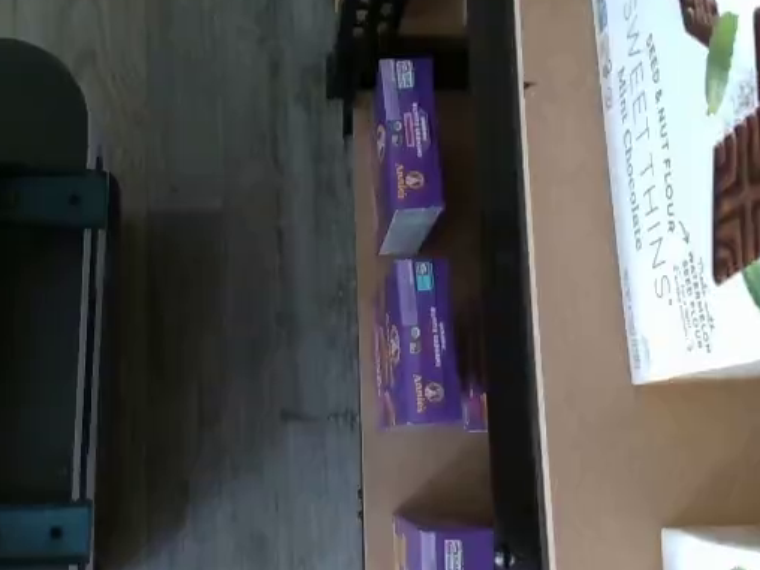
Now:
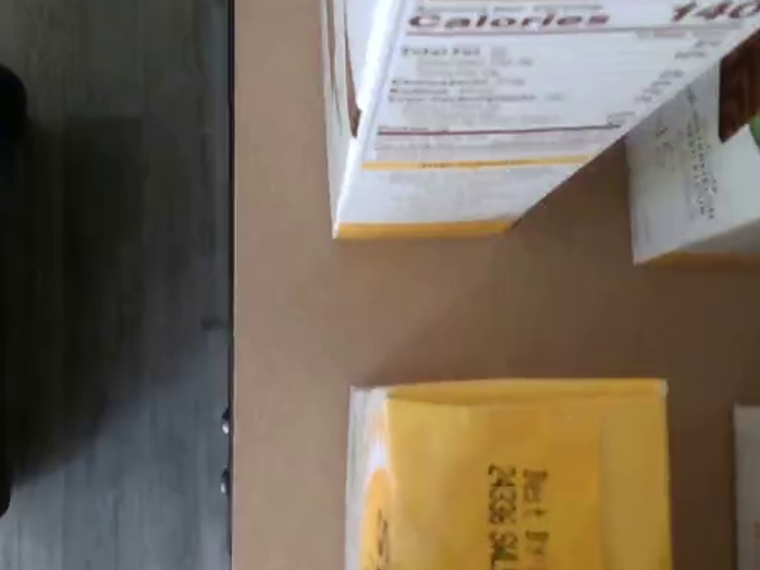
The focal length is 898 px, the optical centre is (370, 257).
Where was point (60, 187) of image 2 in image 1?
[143, 281]
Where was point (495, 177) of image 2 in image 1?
out of view
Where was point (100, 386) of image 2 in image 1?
[182, 480]
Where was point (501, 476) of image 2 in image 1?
out of view
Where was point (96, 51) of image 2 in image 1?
[178, 149]
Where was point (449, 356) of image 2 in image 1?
[745, 502]
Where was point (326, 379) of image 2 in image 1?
[634, 525]
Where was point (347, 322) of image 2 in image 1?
[649, 469]
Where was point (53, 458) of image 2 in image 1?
[135, 554]
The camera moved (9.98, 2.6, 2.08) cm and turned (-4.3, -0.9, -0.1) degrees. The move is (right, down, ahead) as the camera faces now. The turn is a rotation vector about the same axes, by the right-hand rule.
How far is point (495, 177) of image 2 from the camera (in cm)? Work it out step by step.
In image 1: out of view, so can't triangulate
Depth by eye ≈ 19.7 cm
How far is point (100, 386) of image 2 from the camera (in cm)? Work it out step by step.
In image 1: (182, 480)
Lens distortion: small
Without the rotation = (182, 480) rotated by (4.3, 0.9, 0.1) degrees = (199, 409)
Disparity in x = 199 − 100 = 99 px
Pixels from centre = 199 − 370 = -171 px
Depth = (focal length × move right − pixels from centre × move ahead) ÷ disparity = (898 × 9.98 − (-171) × 2.08) ÷ 99 = (8962.04 − (-355.68)) ÷ 99 = 9317.72 ÷ 99 = 94.1 cm
